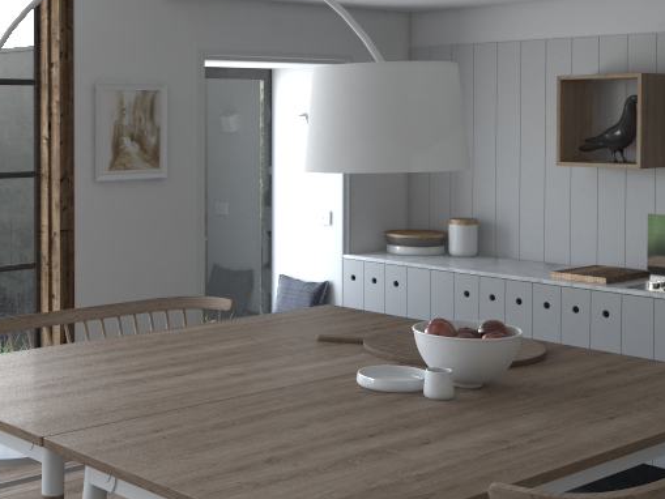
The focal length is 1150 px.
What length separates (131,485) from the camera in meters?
2.72

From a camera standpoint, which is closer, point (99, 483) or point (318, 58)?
point (99, 483)

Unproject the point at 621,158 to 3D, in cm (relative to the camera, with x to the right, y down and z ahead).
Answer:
(144, -47, 613)

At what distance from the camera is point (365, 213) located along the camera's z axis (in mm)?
6803

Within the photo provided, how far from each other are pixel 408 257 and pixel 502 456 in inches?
148

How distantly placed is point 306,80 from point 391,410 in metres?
3.84

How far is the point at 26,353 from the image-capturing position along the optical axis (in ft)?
12.5

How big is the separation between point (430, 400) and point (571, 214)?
10.5ft

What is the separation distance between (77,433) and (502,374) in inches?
55.8

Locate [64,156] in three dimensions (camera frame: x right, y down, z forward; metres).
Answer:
(-1.23, -0.43, 5.22)

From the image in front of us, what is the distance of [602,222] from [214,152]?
214cm

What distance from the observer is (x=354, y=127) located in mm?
3049

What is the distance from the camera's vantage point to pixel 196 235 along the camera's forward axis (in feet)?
19.3

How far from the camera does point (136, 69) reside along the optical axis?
5.49 meters

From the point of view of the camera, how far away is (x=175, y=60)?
18.6ft

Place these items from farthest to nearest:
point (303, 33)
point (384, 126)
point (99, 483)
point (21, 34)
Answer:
point (303, 33) → point (21, 34) → point (384, 126) → point (99, 483)

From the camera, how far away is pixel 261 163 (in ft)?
22.9

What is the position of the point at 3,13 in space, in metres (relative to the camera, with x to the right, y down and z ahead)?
(-1.50, -1.07, 5.07)

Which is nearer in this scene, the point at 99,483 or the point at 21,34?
the point at 99,483

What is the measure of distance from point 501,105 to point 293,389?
3.54m

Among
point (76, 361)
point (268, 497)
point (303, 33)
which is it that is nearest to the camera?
point (268, 497)

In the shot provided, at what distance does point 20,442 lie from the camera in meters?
3.05

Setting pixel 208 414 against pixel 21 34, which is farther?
pixel 21 34
